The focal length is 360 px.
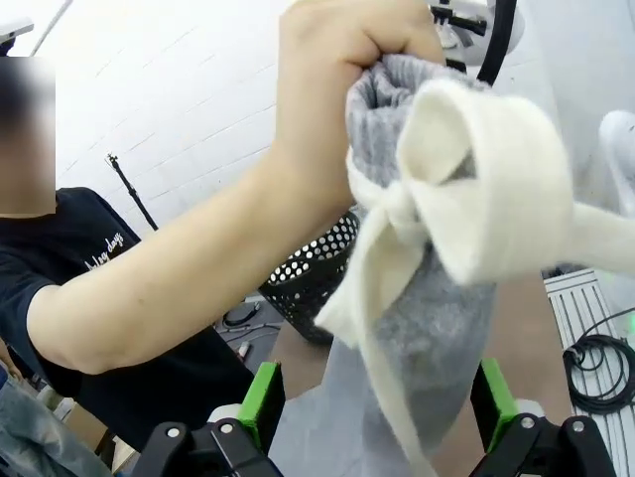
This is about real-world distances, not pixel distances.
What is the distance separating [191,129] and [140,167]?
0.561 meters

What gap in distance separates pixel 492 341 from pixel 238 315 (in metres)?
2.256

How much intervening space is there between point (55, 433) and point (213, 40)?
2.261 m

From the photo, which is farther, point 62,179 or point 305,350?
point 62,179

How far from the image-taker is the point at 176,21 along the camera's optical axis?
160.9cm

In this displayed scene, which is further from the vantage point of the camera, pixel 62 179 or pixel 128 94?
pixel 62 179

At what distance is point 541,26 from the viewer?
115.6 cm

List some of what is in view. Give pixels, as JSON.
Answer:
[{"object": "grey cloth", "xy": [437, 329]}]

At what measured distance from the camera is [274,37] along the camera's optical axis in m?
1.584

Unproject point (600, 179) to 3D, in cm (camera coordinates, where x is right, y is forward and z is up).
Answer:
(152.1, 147.0, 33.8)

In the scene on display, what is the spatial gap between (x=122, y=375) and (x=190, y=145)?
180.4 centimetres

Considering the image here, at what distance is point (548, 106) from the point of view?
1.377 metres

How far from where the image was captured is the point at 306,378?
673 mm

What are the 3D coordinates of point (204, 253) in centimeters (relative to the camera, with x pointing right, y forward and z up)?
(-6.7, 21.0, -0.7)

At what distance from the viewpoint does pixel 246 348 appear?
2248mm

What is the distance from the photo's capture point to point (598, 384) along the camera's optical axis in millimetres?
473

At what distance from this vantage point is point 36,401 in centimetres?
131.9

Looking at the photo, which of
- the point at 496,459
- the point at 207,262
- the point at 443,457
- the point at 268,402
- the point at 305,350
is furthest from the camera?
the point at 305,350
